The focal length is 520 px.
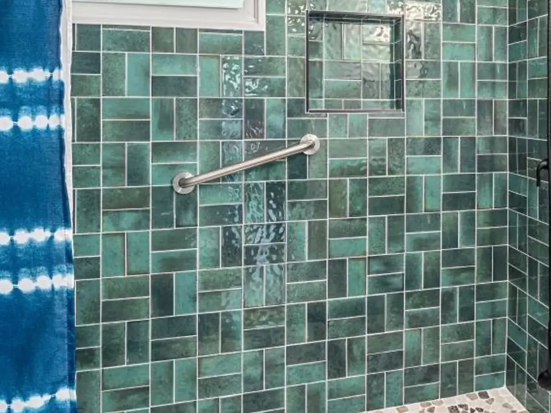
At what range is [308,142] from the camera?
2063 mm

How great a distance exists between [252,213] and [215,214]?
14 centimetres

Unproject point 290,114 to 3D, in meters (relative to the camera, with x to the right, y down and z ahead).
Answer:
(0.08, -0.38, 2.10)

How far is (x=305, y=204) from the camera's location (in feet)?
7.09

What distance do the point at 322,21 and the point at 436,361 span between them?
1.52 metres

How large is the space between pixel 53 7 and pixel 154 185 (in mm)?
1257

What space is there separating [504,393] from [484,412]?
171 millimetres

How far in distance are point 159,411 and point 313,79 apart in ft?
4.55

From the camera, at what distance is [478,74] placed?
2084 mm

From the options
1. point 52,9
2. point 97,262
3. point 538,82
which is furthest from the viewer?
point 97,262

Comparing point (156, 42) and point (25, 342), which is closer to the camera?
point (25, 342)

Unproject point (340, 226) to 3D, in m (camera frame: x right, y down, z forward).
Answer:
(0.29, 0.06, 2.18)

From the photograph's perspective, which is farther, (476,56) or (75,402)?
(476,56)

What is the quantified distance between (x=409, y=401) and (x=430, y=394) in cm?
10

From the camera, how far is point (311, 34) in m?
2.06

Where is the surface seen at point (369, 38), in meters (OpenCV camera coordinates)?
(0.40, -0.70, 2.07)

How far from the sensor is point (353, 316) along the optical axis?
226 centimetres

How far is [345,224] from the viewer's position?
218 cm

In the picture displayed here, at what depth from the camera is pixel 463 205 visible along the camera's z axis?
2.19 metres

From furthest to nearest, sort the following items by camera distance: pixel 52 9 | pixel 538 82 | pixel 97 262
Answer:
1. pixel 97 262
2. pixel 538 82
3. pixel 52 9

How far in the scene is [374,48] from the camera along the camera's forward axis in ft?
6.81

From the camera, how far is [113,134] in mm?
2087

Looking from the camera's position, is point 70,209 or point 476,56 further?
point 476,56
